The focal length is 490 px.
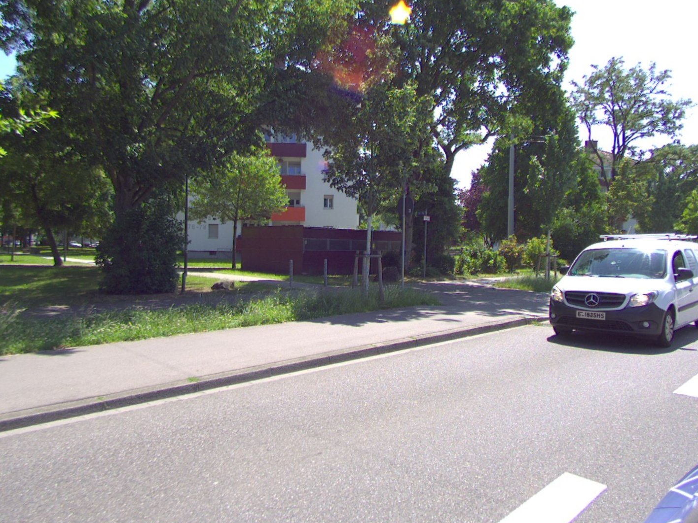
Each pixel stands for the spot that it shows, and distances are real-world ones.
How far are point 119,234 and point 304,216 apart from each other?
29.1 m

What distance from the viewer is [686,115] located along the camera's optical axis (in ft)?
127

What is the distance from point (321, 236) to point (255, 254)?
12.9ft

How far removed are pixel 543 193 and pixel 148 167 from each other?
15.2 metres

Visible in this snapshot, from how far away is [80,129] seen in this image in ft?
39.0

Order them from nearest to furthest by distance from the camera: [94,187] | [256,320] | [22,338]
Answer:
[22,338] → [256,320] → [94,187]

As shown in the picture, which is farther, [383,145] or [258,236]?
[258,236]

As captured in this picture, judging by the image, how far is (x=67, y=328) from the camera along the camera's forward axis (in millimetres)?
6819

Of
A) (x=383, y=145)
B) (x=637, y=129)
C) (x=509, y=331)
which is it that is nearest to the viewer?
(x=509, y=331)

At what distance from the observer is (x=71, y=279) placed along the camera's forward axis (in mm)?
18005

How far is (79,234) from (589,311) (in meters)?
26.6

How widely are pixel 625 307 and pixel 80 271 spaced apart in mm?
21498

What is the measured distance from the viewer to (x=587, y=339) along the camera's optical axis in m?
9.02

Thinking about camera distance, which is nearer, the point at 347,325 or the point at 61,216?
the point at 347,325

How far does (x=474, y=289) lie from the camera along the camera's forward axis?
1745 centimetres

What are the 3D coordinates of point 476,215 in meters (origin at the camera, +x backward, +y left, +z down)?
(-51.20, -12.69, -4.50)

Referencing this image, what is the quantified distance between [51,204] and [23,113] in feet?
73.1

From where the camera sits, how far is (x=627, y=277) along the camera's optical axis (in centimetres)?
887

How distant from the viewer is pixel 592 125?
41200 millimetres

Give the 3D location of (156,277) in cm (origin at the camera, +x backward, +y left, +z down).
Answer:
(-1273, 520, 41)

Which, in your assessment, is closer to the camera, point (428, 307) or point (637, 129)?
point (428, 307)

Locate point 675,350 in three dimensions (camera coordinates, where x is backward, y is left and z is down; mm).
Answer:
(-8137, -4924, 1294)

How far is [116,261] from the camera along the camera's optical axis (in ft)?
41.5
